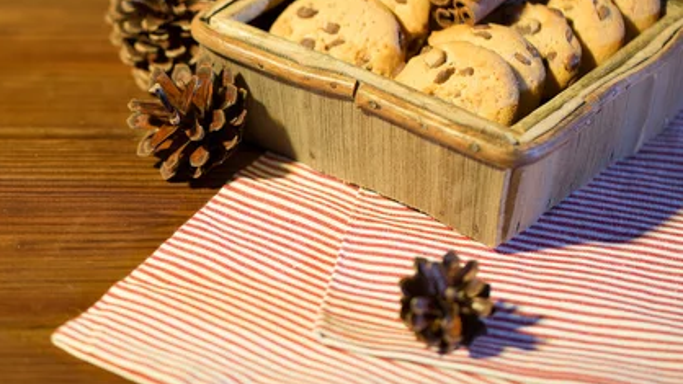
sensor-to-cookie seen at (345, 28) distance ... 93.2 cm
est. distance the cookie seen at (345, 28) to the pine cone seen at (159, 12) ... 10.8 cm
